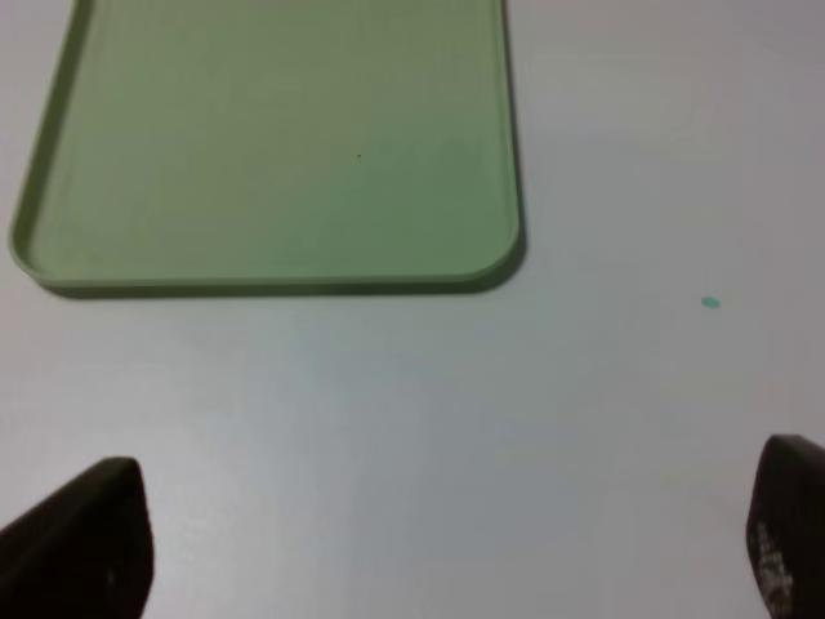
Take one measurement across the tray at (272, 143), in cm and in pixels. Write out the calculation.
True size ≈ 26.8 cm
Edge pixels: (34, 148), (516, 148)
Size in the image = 516 − 34 = 482 px
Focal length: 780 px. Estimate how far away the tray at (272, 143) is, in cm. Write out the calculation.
Depth = focal length × true size / size in the image = 780 × 26.8 / 482 = 43.4 cm
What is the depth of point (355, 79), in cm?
47.2
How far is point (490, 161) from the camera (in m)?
0.440
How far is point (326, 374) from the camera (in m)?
0.381
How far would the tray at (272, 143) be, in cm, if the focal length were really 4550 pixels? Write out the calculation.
Depth = focal length × true size / size in the image = 4550 × 26.8 / 482 = 253.0 cm
